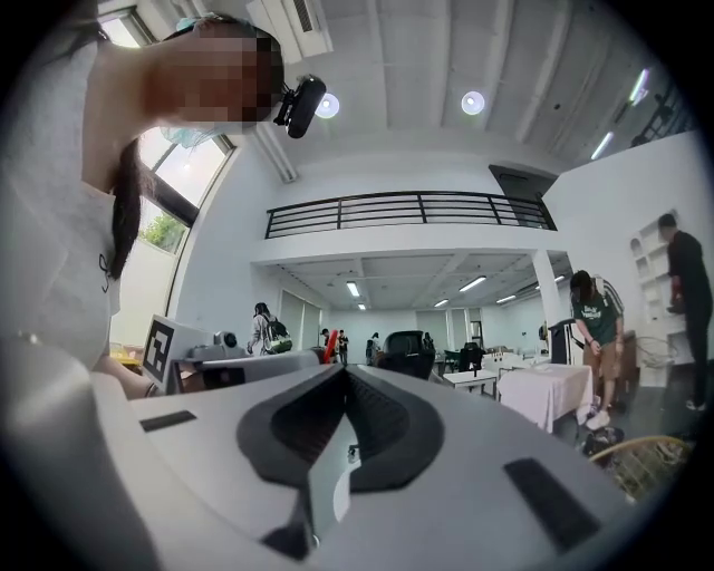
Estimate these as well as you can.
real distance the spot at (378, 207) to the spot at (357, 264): 1.1 meters
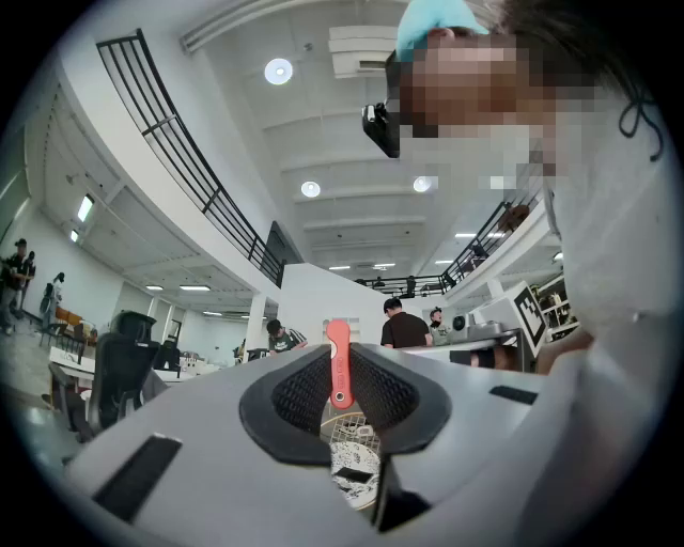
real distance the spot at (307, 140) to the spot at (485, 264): 5.7 meters
